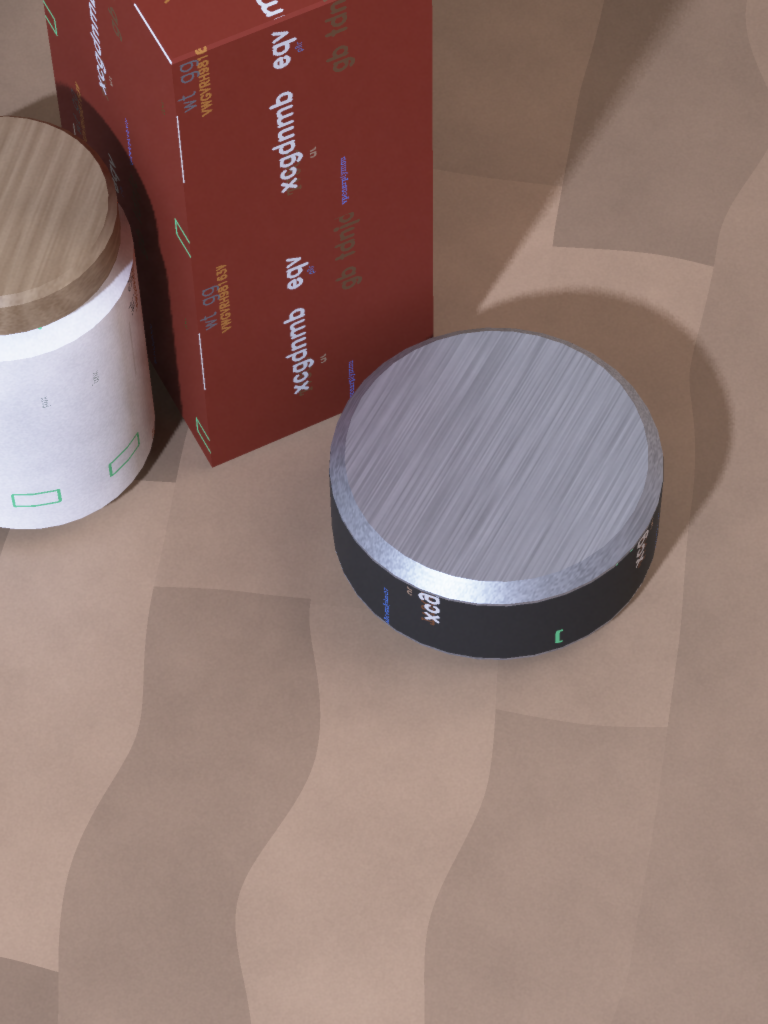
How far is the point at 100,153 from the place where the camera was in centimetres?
86.7

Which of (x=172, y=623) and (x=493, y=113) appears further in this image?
(x=493, y=113)

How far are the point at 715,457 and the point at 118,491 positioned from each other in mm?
158

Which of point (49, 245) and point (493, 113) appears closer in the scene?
point (49, 245)

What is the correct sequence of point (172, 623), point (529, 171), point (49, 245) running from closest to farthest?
point (49, 245)
point (172, 623)
point (529, 171)

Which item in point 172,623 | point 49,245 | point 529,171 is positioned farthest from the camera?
point 529,171

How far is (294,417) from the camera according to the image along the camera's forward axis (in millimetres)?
895

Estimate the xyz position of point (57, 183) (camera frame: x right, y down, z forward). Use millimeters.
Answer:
(-79, -80, 821)

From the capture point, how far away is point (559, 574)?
83.5 cm

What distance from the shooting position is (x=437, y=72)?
970mm

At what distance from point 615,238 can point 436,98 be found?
0.071 meters

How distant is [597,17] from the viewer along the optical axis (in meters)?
0.981

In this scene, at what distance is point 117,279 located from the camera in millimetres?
827

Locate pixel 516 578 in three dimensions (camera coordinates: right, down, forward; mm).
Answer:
(33, 16, 834)

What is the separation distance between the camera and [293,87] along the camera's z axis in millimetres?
786

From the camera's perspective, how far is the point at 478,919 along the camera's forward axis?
0.822 metres

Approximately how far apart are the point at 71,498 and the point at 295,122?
130 millimetres

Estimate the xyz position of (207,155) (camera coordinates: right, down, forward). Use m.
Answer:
(-0.041, -0.084, 0.791)

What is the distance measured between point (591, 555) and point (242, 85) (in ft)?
0.493

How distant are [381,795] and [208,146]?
170 mm

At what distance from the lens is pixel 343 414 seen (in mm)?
866

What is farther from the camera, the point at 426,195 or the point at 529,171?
the point at 529,171

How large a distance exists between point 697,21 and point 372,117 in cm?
20.0
